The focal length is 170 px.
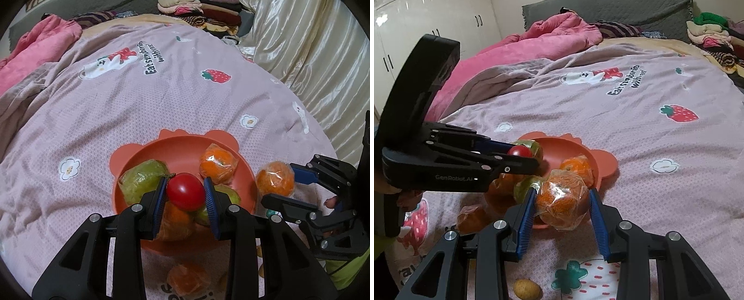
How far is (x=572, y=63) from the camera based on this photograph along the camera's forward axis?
0.52m

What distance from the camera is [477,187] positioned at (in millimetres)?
107

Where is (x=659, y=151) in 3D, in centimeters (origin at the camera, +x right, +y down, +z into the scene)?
(12.6, 0.1, 18.4)

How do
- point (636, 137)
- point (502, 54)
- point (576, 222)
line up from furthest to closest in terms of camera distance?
point (502, 54)
point (636, 137)
point (576, 222)

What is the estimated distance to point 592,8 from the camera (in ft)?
4.53

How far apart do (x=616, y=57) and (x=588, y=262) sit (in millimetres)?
669

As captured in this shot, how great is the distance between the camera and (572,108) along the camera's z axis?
0.987 feet

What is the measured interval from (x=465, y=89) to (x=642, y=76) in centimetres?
48.3

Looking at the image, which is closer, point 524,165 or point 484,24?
point 524,165

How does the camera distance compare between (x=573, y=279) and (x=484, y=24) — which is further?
(x=484, y=24)

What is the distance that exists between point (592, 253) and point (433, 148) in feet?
0.52

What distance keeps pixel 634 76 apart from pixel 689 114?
21.6cm

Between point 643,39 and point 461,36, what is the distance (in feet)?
7.79

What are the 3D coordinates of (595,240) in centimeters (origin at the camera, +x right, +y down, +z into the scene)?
(3.2, 8.0, 13.2)

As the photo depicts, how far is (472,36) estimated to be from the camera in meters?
1.91

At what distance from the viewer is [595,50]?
20.66 inches

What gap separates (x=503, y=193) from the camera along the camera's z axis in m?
0.18

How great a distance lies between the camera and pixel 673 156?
17.2 cm

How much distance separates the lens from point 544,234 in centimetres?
14.8

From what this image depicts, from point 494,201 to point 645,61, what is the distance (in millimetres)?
619

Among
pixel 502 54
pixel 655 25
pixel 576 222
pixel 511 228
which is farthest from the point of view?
pixel 655 25

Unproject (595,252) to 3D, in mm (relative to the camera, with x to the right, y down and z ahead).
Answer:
(31, 89, 125)

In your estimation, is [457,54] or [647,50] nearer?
[457,54]
